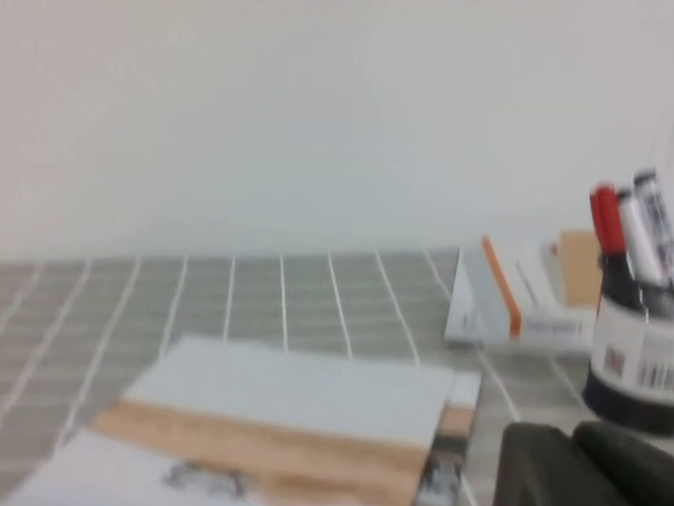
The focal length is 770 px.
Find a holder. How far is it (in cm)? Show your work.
Pixel: (631, 389)
Edges: (629, 274), (629, 427)
Apparent size = 427 − 274 = 153 px
Actual size ≈ 9.1 cm
Distance = focal length × actual size ÷ apparent size = 770 × 9.1 ÷ 153 = 45.8 cm
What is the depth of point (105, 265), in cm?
77.1
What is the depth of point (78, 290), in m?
0.713
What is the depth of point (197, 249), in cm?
77.5
